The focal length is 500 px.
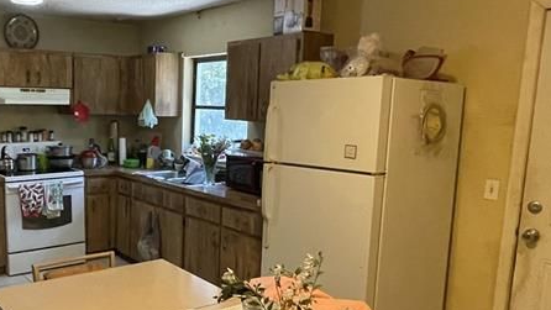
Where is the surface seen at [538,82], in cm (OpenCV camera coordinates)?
(123, -35, 294)

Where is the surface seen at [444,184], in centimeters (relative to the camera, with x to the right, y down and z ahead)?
(88, 18, 315)

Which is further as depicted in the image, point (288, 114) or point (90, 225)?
point (90, 225)

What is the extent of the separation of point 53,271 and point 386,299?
1.75 metres

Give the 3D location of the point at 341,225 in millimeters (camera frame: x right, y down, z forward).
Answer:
(312, 383, 2854)

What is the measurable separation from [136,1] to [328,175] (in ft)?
7.62

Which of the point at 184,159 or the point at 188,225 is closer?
the point at 188,225

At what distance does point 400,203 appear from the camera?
2865 millimetres

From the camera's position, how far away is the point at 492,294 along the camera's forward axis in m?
3.12

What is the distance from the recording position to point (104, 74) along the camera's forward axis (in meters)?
4.88

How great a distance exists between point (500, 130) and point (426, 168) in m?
0.43

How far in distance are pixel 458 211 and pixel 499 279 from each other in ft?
1.34

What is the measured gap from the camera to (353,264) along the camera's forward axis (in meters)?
2.80

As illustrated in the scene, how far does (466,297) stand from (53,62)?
3821 millimetres

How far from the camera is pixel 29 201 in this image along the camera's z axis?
396cm

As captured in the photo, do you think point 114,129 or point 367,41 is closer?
point 367,41

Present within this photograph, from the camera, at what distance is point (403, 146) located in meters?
2.83

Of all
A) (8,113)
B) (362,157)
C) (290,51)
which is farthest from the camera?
(8,113)

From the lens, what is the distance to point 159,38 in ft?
17.0

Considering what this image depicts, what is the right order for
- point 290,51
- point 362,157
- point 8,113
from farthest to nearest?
point 8,113 > point 290,51 > point 362,157

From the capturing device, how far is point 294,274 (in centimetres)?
147

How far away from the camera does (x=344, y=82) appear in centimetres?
282

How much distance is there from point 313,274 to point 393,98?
1508 millimetres
